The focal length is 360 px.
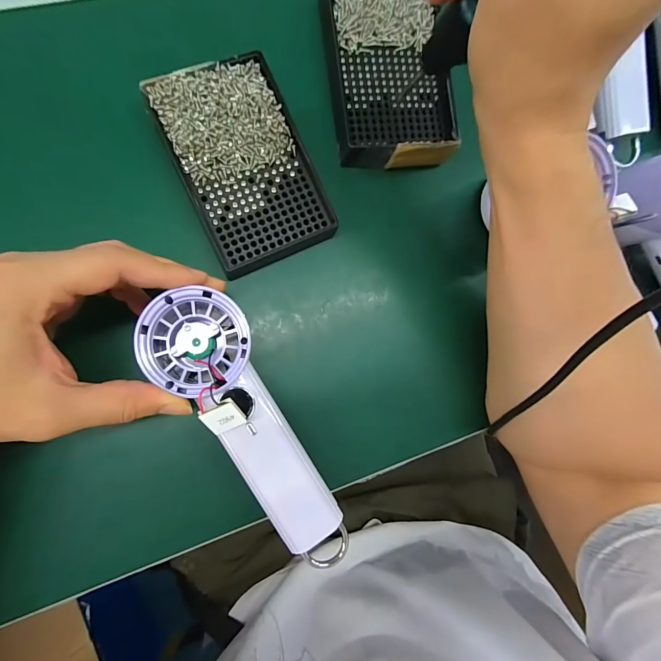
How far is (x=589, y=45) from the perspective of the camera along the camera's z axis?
15.4 centimetres

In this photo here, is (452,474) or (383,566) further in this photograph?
(452,474)

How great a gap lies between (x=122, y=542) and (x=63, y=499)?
0.05 metres

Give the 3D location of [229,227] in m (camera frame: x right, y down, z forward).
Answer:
(-0.073, -0.071, 0.249)

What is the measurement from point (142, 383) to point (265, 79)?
0.741 feet

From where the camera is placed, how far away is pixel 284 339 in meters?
0.26

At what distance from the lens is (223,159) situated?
249 millimetres

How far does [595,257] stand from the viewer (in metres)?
0.20

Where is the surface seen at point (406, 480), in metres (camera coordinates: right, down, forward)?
(0.087, 0.177, 0.417)

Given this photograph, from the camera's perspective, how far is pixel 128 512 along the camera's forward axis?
9.33 inches

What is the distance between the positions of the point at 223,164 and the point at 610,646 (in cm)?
36.8

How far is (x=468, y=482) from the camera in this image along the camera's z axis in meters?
0.43

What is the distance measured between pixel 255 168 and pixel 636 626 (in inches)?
13.49

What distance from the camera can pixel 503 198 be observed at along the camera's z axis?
0.21 meters

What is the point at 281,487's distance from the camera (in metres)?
0.22

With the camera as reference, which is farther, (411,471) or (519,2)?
(411,471)

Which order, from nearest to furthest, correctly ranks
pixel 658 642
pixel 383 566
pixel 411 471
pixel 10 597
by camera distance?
pixel 658 642, pixel 10 597, pixel 383 566, pixel 411 471

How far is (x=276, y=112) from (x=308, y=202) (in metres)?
0.07

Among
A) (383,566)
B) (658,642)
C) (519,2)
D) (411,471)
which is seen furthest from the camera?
(411,471)

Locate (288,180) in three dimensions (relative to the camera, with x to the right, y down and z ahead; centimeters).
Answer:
(-3.2, -10.8, 26.2)

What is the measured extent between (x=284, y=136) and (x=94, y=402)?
21.5 cm

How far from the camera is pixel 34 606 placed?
0.21 m

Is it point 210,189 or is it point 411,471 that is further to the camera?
point 411,471
